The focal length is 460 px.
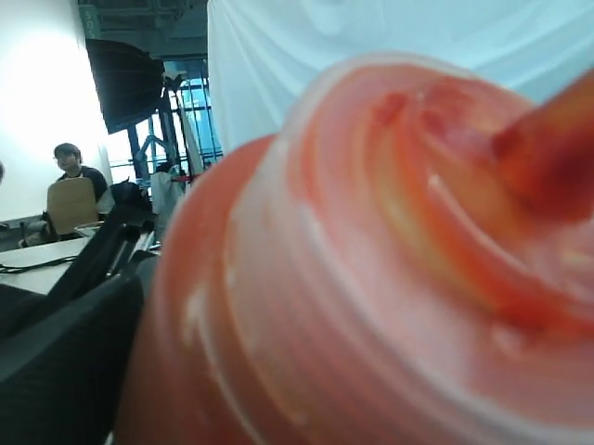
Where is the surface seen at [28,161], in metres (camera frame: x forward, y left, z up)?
(2.998, 1.744, 0.273)

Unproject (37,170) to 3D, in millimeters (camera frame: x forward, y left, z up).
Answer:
(3010, 1691, 220)

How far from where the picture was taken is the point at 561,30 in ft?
2.917

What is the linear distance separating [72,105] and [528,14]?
3110mm

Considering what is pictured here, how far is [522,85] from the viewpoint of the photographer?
964 millimetres

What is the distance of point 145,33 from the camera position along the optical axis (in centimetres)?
395.8

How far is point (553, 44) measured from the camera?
0.903 meters

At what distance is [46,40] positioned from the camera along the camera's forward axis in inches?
130.42

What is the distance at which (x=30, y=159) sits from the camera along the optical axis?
3.009m

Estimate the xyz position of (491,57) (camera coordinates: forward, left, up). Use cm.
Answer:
(102.0, -43.0, 32.3)

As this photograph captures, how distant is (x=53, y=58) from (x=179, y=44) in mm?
1048

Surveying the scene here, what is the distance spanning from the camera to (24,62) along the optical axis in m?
3.181

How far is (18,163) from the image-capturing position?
2.961 meters

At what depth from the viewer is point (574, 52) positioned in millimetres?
874
